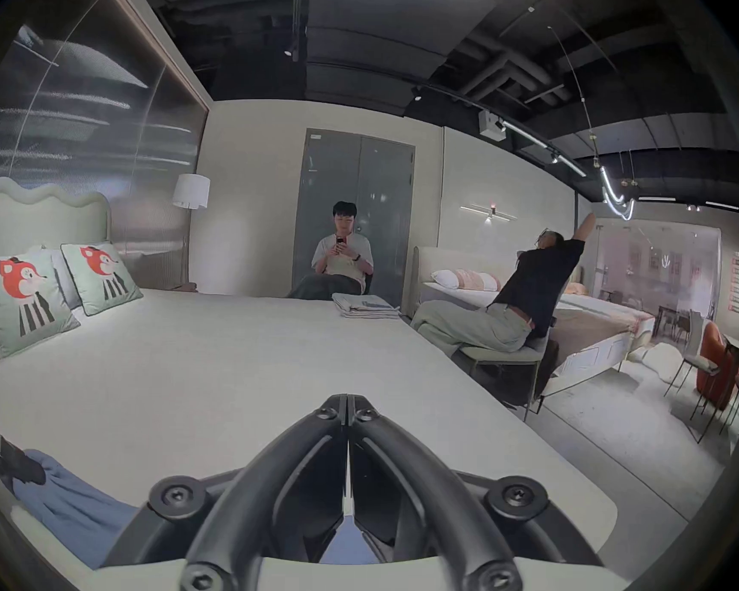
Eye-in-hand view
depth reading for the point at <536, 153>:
3.14 m
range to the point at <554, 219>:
3.63 m
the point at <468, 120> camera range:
2.96 m
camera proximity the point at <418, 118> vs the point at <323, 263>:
the point at <323, 263>
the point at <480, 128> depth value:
3.01 m
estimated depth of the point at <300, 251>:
2.81 m
